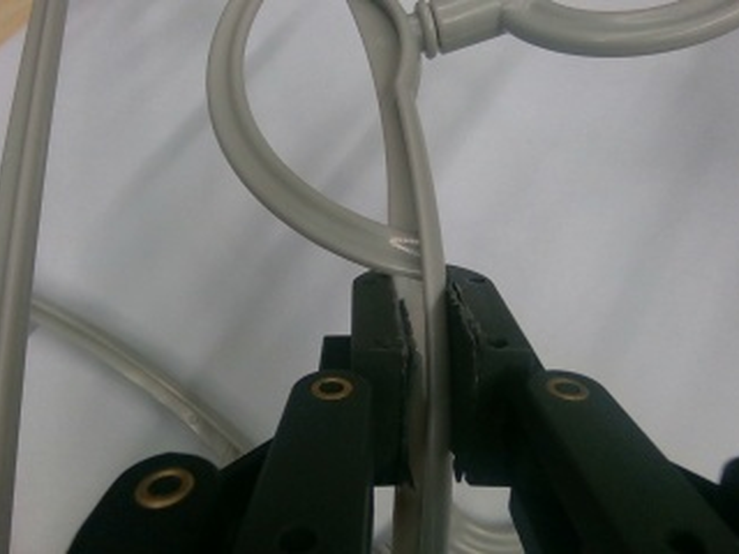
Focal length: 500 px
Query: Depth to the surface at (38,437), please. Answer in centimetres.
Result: ~18 centimetres
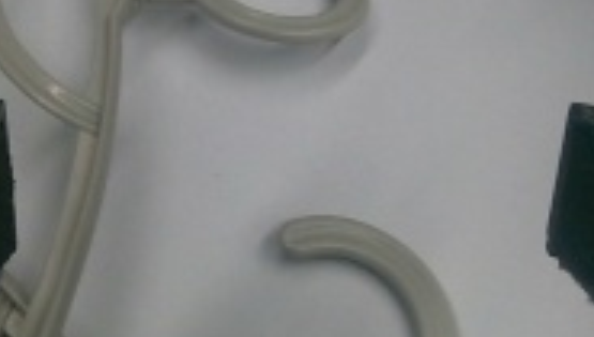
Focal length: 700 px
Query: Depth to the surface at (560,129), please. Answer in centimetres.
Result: ~24 centimetres
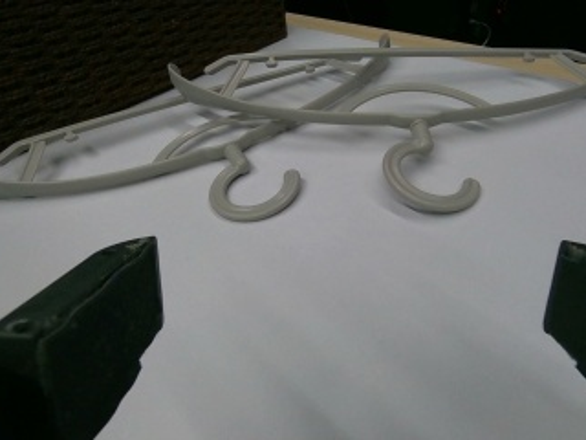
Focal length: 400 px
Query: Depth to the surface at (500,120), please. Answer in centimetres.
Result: ~31 centimetres
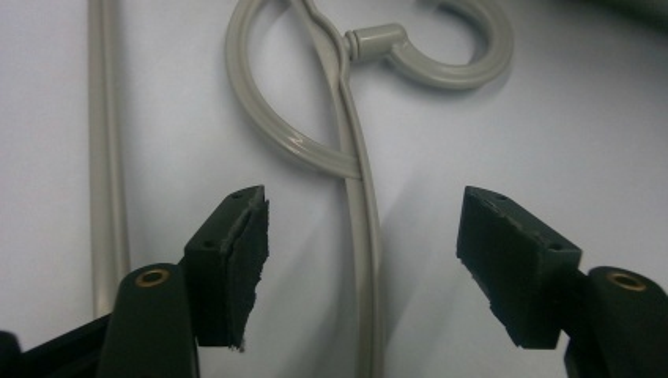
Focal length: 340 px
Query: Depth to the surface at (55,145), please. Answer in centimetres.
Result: ~14 centimetres
